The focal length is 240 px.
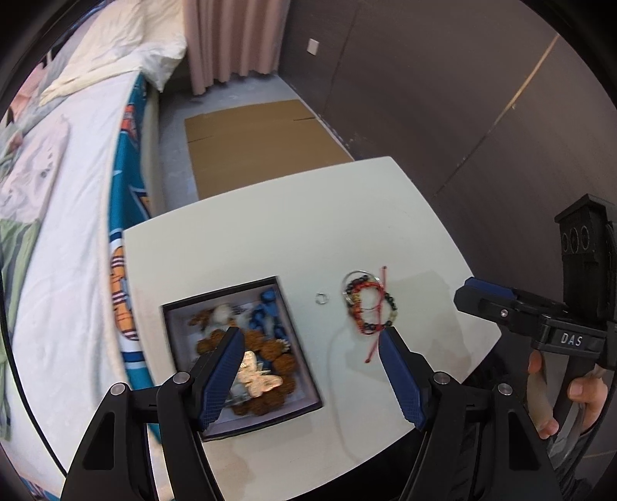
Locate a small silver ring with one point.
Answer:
(321, 298)

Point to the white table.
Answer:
[278,231]

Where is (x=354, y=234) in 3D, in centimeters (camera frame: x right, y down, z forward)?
(5.6, -4.3, 29.9)

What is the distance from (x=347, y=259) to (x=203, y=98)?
56.82 inches

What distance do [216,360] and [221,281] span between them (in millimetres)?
172

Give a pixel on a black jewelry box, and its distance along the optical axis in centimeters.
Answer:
(287, 314), 18.8 centimeters

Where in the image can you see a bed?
[69,193]

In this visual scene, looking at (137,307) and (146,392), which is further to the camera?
(137,307)

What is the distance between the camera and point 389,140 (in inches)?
30.72

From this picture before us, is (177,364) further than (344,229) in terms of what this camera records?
No

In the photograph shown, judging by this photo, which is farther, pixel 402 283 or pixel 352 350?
pixel 402 283

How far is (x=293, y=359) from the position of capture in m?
0.196

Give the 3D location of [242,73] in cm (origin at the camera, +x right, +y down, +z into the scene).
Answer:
(-44.0, -126.0, 110.9)

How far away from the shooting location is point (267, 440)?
0.186 meters

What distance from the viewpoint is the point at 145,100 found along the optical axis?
566mm

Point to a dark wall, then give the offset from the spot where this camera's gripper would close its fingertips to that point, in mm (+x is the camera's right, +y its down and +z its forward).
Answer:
(463, 96), offset (435, -522, 304)

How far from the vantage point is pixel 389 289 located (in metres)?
0.279

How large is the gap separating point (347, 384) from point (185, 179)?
36.60 inches

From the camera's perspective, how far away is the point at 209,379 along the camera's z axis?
0.243 feet

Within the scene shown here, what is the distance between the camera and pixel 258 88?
1170 millimetres

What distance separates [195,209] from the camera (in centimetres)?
27.0

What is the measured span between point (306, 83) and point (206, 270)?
1.346 meters
